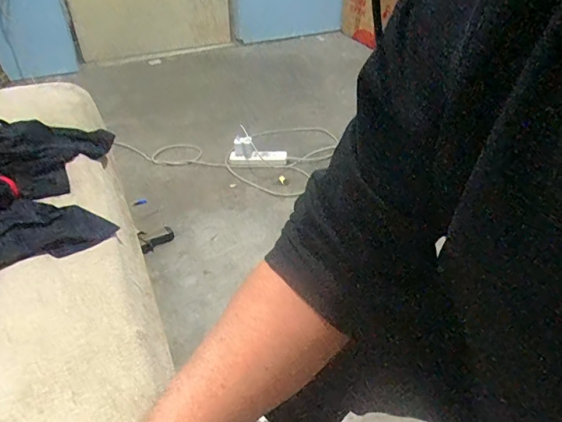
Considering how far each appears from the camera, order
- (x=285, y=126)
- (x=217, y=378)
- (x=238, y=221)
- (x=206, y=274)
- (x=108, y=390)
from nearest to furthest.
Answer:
(x=217, y=378) → (x=108, y=390) → (x=206, y=274) → (x=238, y=221) → (x=285, y=126)

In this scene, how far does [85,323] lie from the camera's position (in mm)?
576

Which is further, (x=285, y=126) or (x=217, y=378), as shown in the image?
(x=285, y=126)

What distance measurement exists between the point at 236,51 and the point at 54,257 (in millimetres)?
1429

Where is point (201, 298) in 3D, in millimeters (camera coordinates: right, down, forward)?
(-187, 205, 1051)

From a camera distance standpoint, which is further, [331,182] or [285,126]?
[285,126]

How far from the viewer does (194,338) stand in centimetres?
97.0

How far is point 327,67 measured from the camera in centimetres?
181.5

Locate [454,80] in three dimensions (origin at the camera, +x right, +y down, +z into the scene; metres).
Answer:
(0.123, -0.092, 0.317)

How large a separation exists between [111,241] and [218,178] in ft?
2.309

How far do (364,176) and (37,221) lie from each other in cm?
58.9

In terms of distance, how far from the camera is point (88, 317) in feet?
1.931

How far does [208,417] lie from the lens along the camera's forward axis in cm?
32.0

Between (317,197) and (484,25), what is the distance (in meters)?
0.167

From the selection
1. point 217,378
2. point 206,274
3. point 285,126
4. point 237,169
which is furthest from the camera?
point 285,126

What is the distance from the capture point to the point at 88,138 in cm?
99.7

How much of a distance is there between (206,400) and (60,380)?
265 millimetres

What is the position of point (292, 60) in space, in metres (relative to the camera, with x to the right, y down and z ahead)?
(0.048, -0.605, 1.797)

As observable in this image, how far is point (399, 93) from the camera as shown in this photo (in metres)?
0.313

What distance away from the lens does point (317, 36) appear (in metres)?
1.761

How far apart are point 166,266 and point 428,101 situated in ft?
3.041

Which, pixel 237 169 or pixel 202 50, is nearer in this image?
pixel 237 169

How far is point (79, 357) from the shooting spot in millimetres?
533
